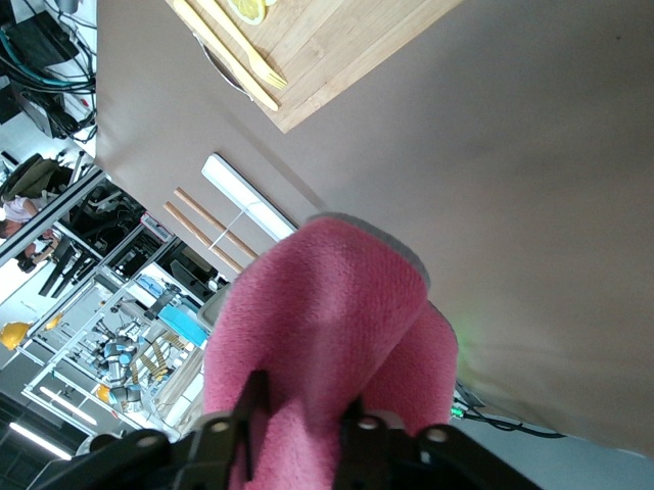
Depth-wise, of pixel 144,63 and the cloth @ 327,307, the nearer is the cloth @ 327,307.
